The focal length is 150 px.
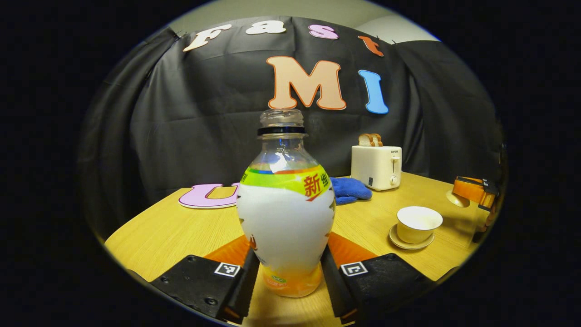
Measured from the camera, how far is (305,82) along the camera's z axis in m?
0.605

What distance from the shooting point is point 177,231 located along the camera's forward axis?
231 mm

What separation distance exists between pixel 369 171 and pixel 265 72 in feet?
2.294

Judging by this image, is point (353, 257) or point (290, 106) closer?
point (353, 257)

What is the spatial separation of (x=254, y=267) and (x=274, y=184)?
0.077m

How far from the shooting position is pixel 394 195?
1.383 ft

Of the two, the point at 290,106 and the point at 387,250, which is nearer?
the point at 387,250

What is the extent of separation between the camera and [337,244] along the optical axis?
0.100 meters

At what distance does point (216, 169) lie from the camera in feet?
2.061

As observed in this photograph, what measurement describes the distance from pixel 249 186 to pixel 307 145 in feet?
2.015

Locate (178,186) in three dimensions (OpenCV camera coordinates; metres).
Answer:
(-0.610, 0.125, 0.599)

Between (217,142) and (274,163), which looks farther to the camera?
(217,142)

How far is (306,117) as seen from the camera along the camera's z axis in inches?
25.36

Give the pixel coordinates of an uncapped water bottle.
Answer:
[286, 218]

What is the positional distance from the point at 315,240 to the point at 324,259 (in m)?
0.031

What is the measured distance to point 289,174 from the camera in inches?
3.09

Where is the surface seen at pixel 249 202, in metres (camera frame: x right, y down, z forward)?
(-0.024, 0.023, 0.077)

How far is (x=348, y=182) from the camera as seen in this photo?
49.5 cm
